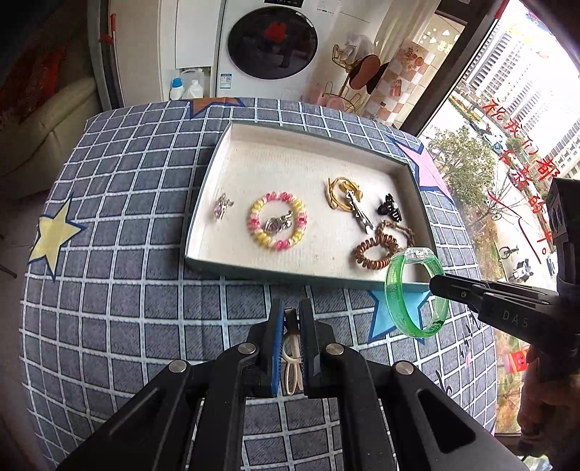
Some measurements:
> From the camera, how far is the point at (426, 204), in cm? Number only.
34.2
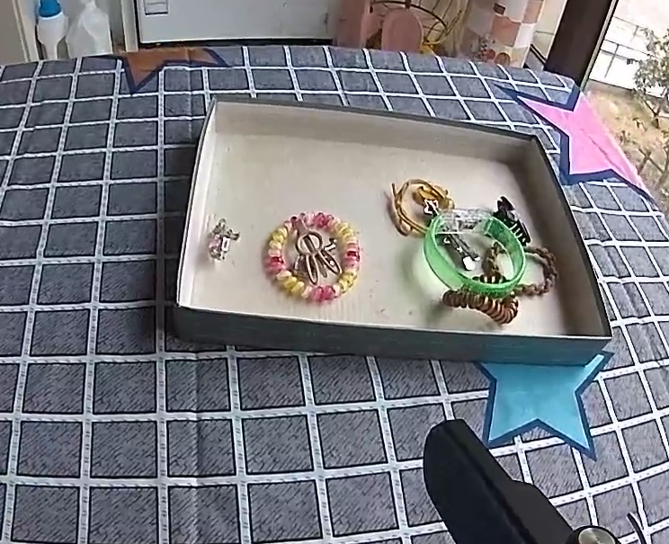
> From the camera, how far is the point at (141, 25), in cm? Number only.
141.2
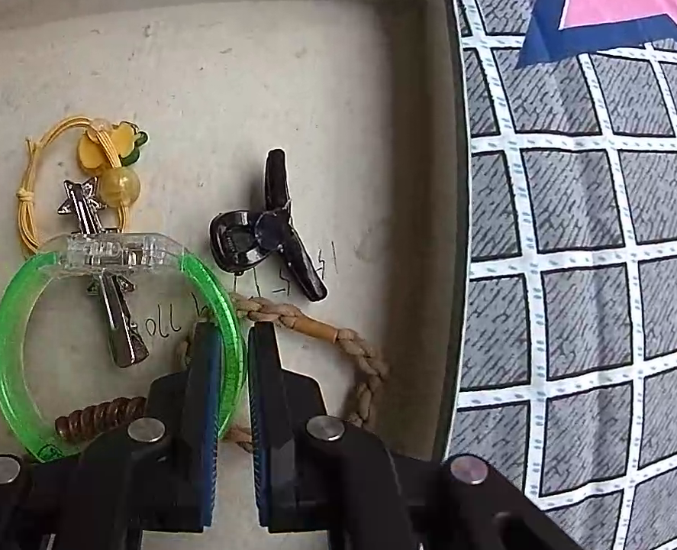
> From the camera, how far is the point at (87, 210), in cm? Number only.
13.4
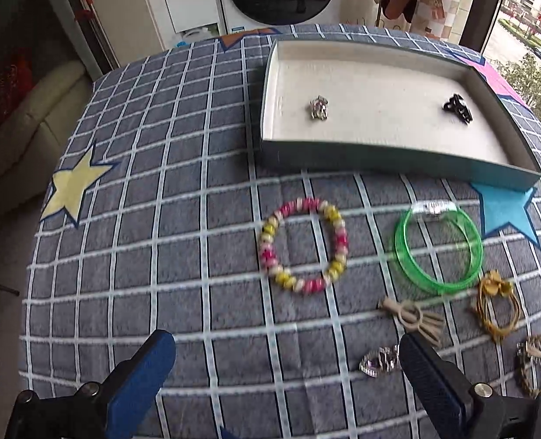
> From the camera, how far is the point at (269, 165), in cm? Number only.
22.1
